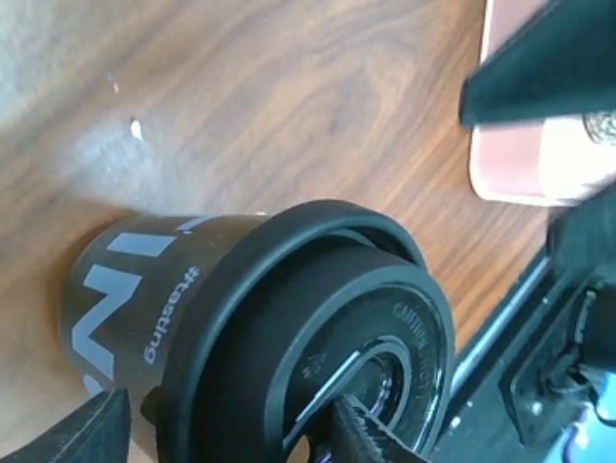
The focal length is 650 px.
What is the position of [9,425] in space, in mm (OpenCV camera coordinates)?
(-96, 62, 195)

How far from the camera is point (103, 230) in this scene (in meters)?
0.21

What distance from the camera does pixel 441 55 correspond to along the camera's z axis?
326 millimetres

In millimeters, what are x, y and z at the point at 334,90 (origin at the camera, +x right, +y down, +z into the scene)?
(11, -58, 278)

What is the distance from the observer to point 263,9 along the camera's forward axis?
24.6 centimetres

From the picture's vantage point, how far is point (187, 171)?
231 mm

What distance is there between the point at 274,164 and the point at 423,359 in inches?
4.83

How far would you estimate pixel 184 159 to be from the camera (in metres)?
0.23

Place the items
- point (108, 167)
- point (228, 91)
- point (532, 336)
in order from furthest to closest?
1. point (532, 336)
2. point (228, 91)
3. point (108, 167)

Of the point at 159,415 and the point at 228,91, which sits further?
the point at 228,91

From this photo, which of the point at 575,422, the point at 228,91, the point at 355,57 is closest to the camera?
the point at 228,91

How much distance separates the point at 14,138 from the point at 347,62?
0.15 metres

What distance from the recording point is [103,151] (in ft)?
0.68

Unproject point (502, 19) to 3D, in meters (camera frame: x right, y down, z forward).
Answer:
(0.098, -0.106, 0.343)

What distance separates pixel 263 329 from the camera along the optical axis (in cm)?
13.1

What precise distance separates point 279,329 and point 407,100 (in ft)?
0.68

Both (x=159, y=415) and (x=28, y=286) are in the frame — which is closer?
(x=159, y=415)

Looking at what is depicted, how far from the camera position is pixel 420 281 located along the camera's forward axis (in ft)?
0.50

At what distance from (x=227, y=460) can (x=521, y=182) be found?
0.866 feet

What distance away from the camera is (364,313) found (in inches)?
5.61

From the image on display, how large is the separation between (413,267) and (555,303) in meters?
0.34

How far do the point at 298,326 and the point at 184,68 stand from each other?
0.421 ft

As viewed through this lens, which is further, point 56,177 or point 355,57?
point 355,57
